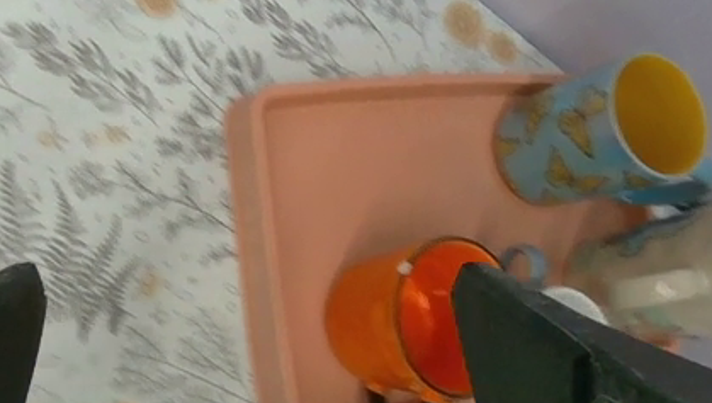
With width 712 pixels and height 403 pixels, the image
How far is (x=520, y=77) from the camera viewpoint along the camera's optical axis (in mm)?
580

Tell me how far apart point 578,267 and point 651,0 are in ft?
0.665

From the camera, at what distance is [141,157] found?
0.453 meters

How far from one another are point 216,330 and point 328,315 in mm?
72

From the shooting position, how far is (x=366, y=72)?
0.553m

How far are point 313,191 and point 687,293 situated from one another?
23.6 centimetres

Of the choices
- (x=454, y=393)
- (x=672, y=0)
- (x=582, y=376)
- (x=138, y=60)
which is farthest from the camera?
(x=672, y=0)

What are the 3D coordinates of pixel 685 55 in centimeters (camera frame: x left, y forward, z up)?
(-24.9, 59.9, 11.2)

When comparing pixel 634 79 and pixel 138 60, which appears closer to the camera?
pixel 138 60

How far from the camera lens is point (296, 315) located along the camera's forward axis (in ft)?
1.547

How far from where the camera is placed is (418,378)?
407 mm

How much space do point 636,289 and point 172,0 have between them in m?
0.348

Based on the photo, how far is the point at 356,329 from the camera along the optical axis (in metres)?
0.441

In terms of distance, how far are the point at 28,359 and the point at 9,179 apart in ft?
1.027

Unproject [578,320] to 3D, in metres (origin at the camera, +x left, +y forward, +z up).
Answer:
(-0.032, 0.114, -0.018)

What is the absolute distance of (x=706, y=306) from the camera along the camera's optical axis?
0.479 m

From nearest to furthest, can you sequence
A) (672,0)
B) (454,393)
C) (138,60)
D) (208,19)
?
(454,393)
(138,60)
(208,19)
(672,0)

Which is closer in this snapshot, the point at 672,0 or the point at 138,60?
the point at 138,60

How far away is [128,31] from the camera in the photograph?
46.4cm

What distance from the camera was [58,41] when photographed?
0.439 m

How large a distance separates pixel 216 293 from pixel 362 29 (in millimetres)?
231

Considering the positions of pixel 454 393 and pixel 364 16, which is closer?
pixel 454 393

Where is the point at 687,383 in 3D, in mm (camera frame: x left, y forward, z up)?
(-38, 91, -21)
